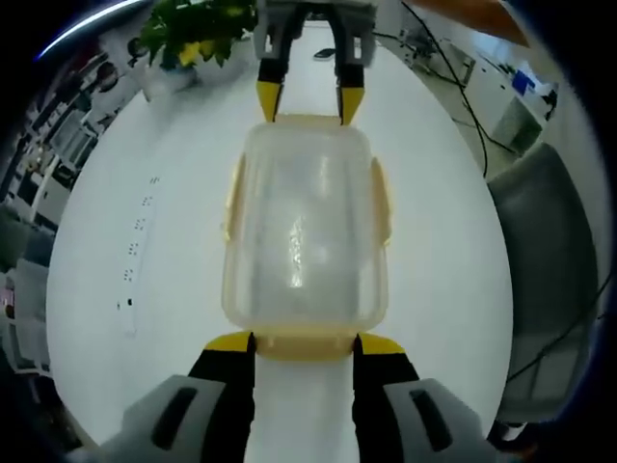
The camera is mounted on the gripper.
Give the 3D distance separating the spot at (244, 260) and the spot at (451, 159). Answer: approx 36.4cm
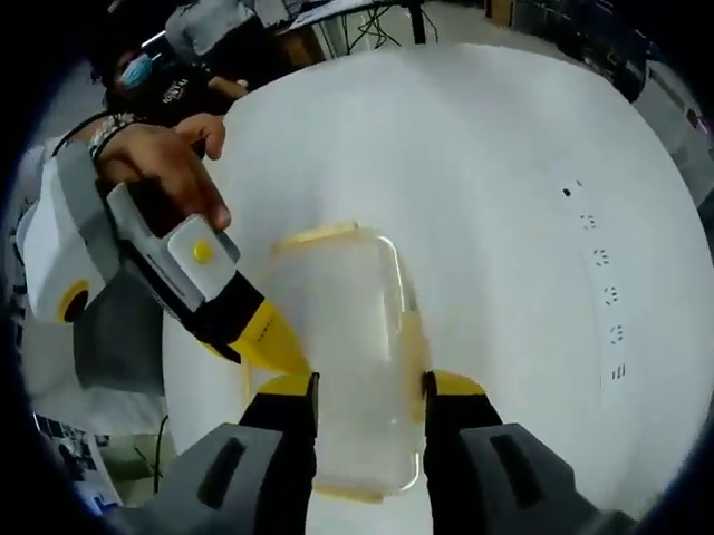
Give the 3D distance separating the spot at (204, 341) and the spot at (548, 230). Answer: approx 31.6cm
